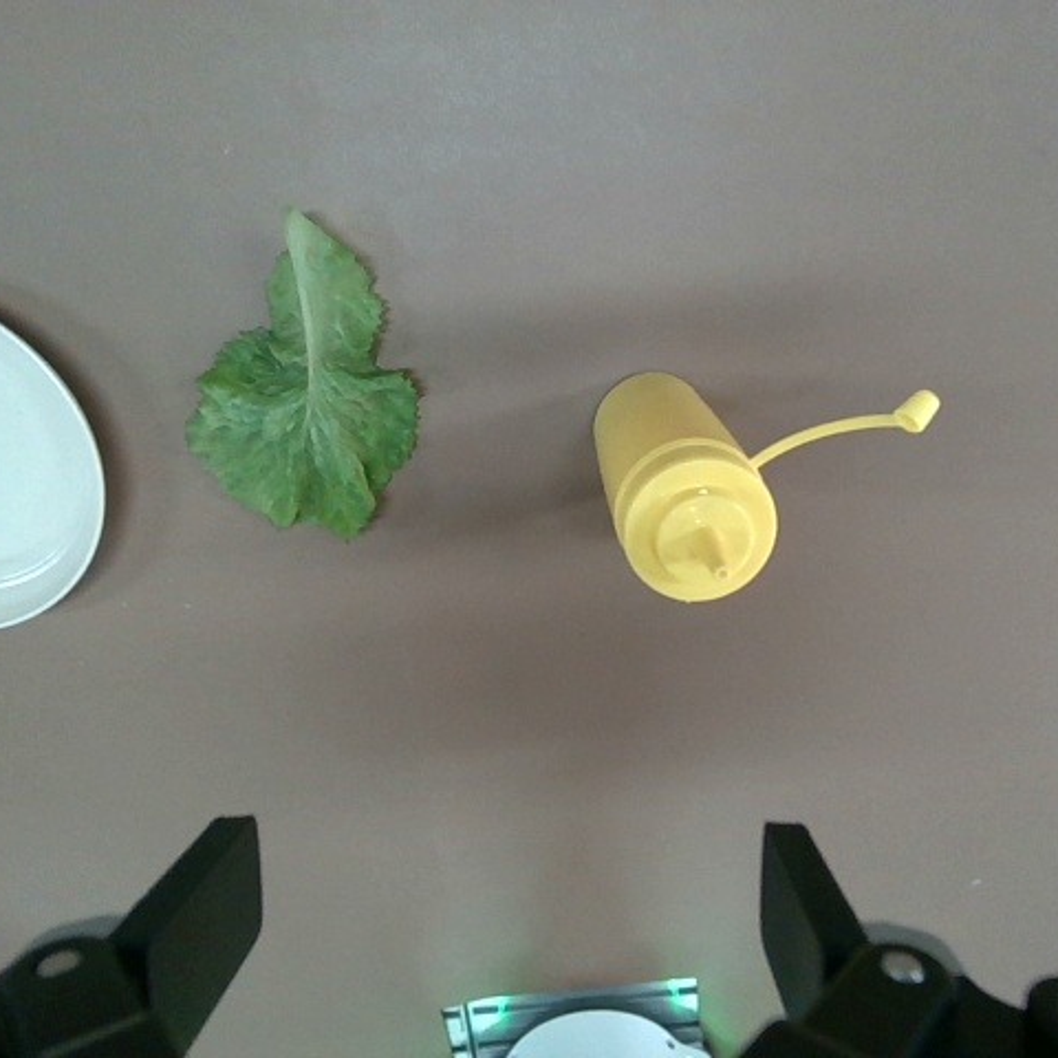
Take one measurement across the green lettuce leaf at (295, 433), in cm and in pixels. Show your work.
True size ≈ 14.1 cm
Edge pixels: (254, 510), (371, 292)
Size in pixels = √((371 - 254)² + (510 - 292)²) = 247 px
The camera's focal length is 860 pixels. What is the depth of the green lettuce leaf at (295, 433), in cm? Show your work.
Distance from the camera = focal length · true size / size in pixels = 860 · 14.1 / 247 = 49.1 cm
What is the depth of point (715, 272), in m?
0.458
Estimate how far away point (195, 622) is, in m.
0.523
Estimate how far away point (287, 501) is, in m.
0.480
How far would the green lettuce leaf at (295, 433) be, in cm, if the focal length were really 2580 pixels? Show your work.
Distance from the camera = focal length · true size / size in pixels = 2580 · 14.1 / 247 = 147.3 cm
